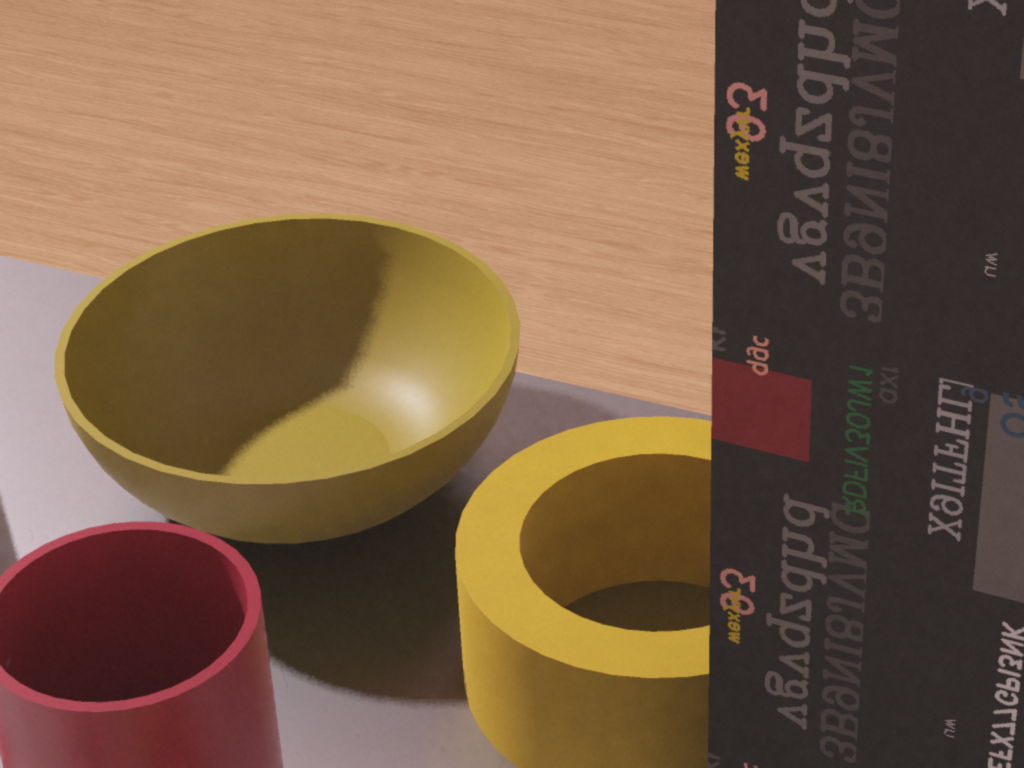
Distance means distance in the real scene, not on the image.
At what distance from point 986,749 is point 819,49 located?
0.17 m

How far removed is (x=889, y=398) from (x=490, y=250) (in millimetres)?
2067

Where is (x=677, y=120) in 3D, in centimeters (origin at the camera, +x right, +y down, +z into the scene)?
(18.4, -29.3, 277.0)

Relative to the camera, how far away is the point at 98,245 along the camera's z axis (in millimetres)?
2611

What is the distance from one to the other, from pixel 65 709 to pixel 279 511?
177 millimetres

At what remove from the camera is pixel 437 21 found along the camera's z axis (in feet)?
9.78

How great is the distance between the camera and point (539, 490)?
70.3cm

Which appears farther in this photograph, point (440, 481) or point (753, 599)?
point (440, 481)

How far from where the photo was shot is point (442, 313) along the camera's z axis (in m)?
0.81

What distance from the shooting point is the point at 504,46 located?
2923mm

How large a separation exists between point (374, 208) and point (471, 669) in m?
1.98

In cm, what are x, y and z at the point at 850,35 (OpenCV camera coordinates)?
(6.4, -6.6, 47.0)

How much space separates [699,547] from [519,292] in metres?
1.78

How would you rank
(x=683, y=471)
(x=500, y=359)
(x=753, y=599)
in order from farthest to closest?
(x=500, y=359)
(x=683, y=471)
(x=753, y=599)

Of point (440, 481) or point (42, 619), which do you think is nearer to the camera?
point (42, 619)

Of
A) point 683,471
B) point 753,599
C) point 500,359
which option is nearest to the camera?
point 753,599

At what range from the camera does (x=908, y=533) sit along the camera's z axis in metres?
0.53

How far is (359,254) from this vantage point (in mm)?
820

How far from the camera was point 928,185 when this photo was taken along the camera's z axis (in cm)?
48.1

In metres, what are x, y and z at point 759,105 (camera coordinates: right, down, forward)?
(0.048, -0.054, 0.487)

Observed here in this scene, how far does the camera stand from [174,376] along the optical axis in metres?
0.81

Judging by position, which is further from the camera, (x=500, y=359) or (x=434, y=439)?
(x=500, y=359)

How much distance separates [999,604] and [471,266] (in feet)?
0.98
